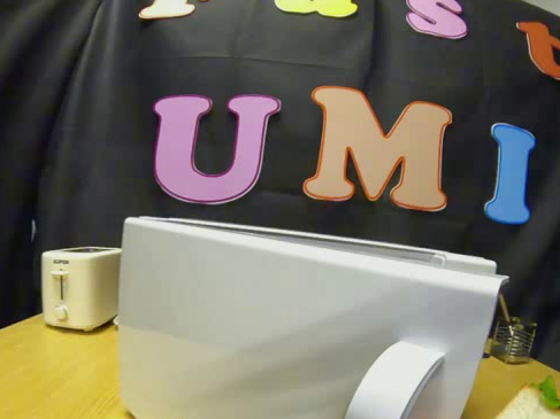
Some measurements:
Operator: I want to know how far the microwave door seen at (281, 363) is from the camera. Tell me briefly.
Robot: Roughly 0.164 meters.
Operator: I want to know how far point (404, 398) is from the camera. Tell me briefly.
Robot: Roughly 0.103 meters.
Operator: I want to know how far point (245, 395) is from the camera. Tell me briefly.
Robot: Roughly 0.177 meters.
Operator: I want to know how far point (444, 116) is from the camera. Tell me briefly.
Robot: Roughly 0.804 meters.
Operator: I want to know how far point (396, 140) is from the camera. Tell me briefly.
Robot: Roughly 0.794 meters.
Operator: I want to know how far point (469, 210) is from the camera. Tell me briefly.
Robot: Roughly 0.801 meters.
